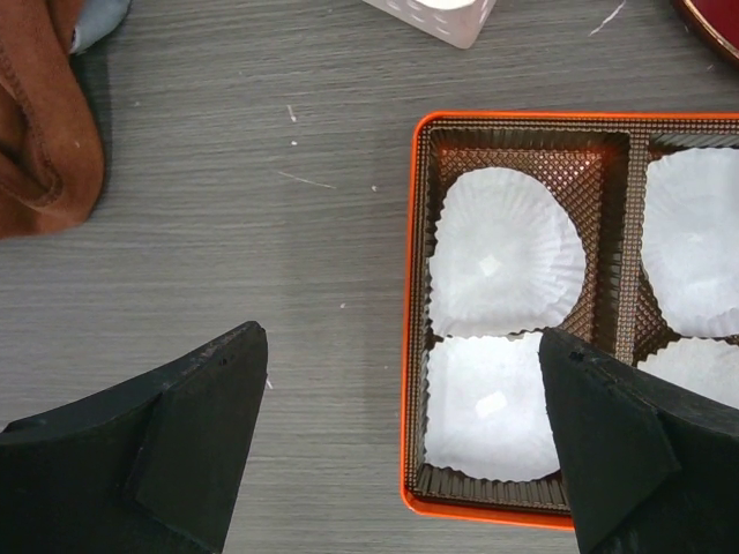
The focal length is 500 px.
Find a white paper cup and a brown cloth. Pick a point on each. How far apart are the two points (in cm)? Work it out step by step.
White paper cup: pixel (509, 259), depth ≈ 28.3 cm
Brown cloth: pixel (10, 141), depth ≈ 30.2 cm
Gap in the image plane ≈ 30.9 cm
Depth gap = 30.2 − 28.3 = 1.9 cm
Total distance = √(gap in the image plane² + depth gap²) = √(30.9² + 1.9²) = 31.0 cm
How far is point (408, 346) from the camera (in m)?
0.24
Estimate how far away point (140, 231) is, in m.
0.31
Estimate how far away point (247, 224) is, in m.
0.31
